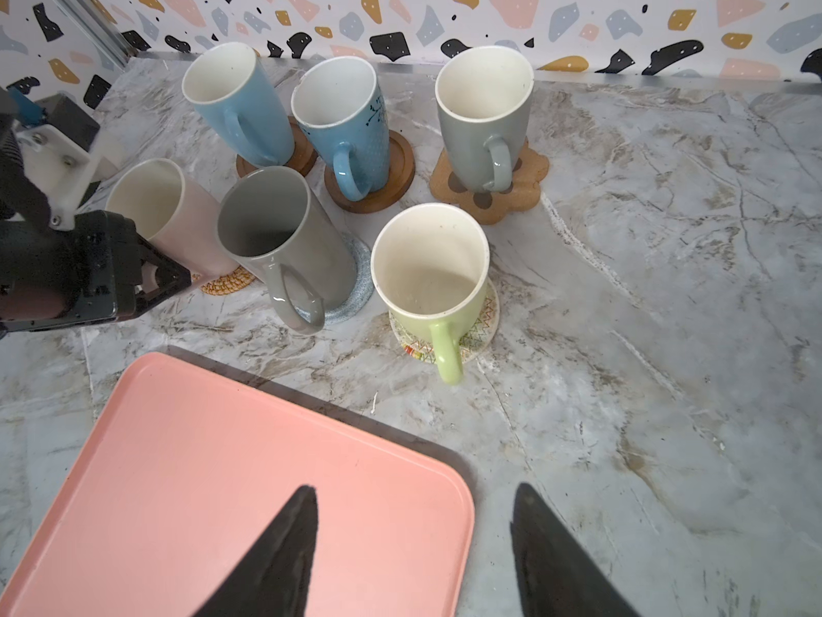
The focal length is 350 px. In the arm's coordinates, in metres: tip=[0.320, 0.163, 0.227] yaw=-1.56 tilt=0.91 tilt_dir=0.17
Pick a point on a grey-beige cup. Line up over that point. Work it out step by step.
Grey-beige cup: pixel (276, 232)
Going straight down, the gripper lands at: (462, 483)
Gap right in the picture ≈ -0.158 m
Gap up in the picture ≈ 0.202 m
Picture right, in the arm's axes = (cos(yaw), sin(yaw)) = (cos(-1.56), sin(-1.56)) = (0.011, -1.000)
Picture up, in the arm's axes = (-sin(yaw), cos(yaw)) = (1.000, 0.011)
Move = gap right · picture right + gap up · picture up = -0.158 · (0.011, -1.000) + 0.202 · (1.000, 0.011) = (0.200, 0.160) m
New position = tip + move = (0.320, 0.163) + (0.200, 0.160) = (0.520, 0.323) m
Length of the move = √(0.200² + 0.160²) = 0.256 m
Lined up to begin with (within 0.02 m)? 0.256 ≥ 0.02, so no
